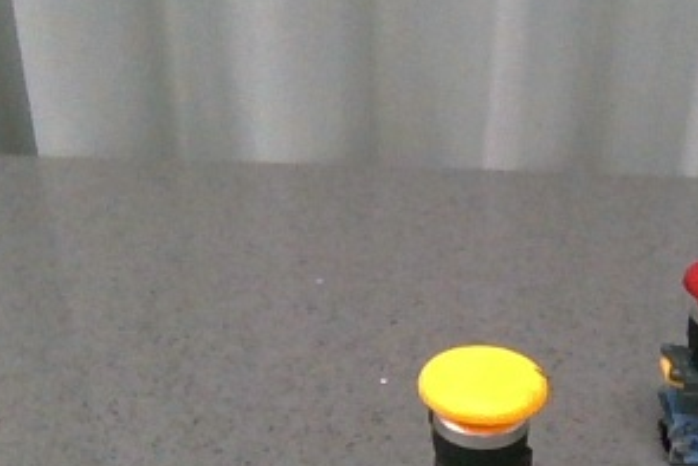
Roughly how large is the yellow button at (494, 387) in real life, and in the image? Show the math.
True size ≈ 3.8 cm
Edge pixels: (419, 387), (547, 387)
Size in pixels = 547 - 419 = 128 px
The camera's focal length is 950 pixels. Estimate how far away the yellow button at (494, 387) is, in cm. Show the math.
Distance = focal length * true size / size in pixels = 950 * 3.8 / 128 = 28.2 cm
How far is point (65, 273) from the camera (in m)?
0.51
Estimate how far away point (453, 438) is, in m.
0.28
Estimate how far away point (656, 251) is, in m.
0.55
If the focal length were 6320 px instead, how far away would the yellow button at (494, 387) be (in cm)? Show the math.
Distance = focal length * true size / size in pixels = 6320 * 3.8 / 128 = 187.6 cm
